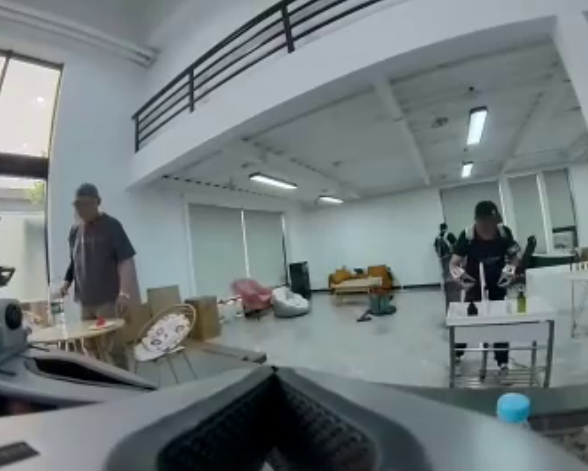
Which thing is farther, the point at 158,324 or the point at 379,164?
the point at 379,164

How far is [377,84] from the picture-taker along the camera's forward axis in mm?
2069

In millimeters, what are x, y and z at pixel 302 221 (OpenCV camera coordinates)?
(208, -327, 6230)

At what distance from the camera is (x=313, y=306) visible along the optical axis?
18.031ft

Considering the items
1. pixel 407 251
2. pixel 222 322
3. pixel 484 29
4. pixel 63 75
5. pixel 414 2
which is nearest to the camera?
pixel 484 29

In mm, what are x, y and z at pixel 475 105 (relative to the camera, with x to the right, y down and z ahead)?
(2121, -1497, 2640)

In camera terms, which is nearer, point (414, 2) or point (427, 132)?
point (414, 2)

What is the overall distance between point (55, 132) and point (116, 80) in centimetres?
132.3

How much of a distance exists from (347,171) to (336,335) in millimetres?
2751

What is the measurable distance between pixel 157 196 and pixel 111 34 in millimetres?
2770

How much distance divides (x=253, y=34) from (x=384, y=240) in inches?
183.92

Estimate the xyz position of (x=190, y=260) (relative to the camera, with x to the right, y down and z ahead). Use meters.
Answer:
(-1.751, 0.428, 4.366)

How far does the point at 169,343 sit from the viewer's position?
5.227ft

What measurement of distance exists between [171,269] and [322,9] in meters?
3.99

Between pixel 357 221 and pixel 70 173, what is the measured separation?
5367 mm

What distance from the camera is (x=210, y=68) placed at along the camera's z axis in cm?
273.3

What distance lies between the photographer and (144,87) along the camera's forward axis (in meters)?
3.69

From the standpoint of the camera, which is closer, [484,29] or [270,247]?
[484,29]

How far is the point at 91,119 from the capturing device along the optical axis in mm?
3076

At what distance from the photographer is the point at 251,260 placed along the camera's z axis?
223.35 inches

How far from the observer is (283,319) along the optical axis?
15.812ft

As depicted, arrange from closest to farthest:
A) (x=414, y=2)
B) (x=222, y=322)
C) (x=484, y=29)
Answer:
1. (x=484, y=29)
2. (x=414, y=2)
3. (x=222, y=322)

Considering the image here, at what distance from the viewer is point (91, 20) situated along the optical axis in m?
2.78
